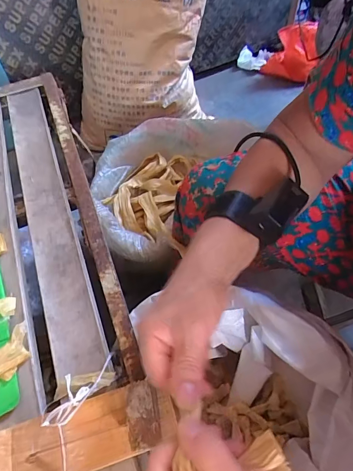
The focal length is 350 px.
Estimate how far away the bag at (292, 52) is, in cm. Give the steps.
Edges: (302, 22), (302, 83)
True span ~ 22.5 cm
Span in pixels = 83 - 22 = 61 px
Distance from the camera = focal length * true span / span in pixels = 350 * 22.5 / 61 = 129.1 cm
